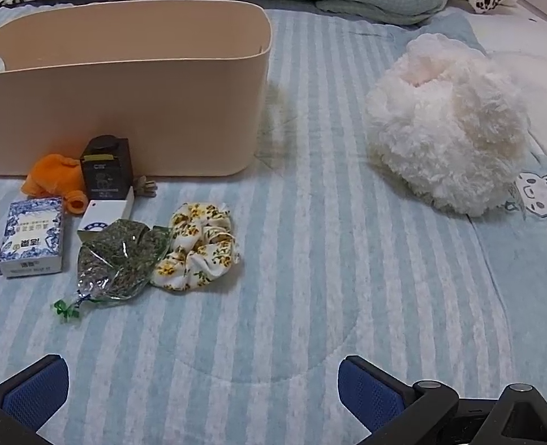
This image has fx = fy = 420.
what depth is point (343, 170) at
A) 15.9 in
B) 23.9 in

A

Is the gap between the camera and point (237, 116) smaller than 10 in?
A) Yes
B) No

B

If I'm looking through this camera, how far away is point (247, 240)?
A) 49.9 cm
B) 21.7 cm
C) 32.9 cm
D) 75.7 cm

C

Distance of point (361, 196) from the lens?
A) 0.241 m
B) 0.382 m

B

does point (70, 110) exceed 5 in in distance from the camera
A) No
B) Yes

B

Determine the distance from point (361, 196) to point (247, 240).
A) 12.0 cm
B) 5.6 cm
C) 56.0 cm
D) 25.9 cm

A

